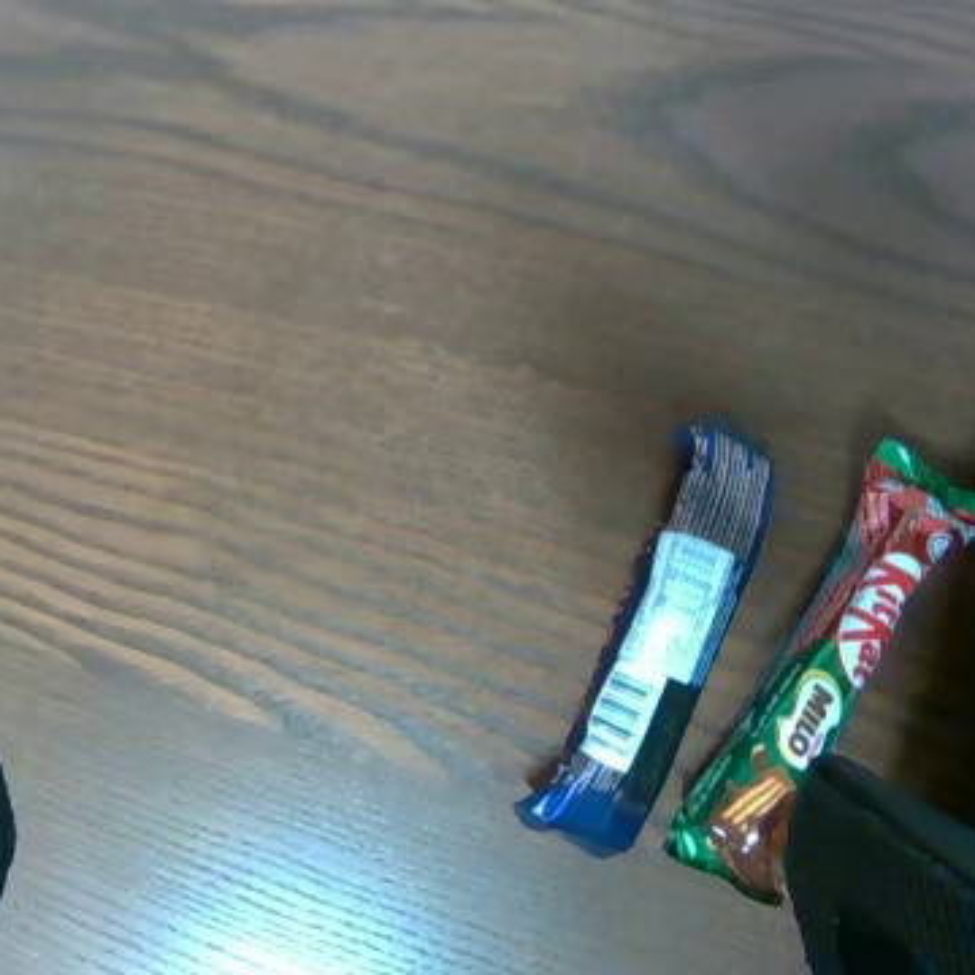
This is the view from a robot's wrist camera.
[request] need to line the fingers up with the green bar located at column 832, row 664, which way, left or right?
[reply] right
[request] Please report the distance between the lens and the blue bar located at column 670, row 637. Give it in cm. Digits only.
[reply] 25.9
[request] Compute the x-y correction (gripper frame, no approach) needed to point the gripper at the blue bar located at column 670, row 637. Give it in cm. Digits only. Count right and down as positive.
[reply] 8.3, 8.1
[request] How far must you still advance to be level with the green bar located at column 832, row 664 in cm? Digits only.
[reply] 13.0
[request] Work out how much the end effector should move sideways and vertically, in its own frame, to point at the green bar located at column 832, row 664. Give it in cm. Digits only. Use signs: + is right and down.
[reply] 12.6, 8.2
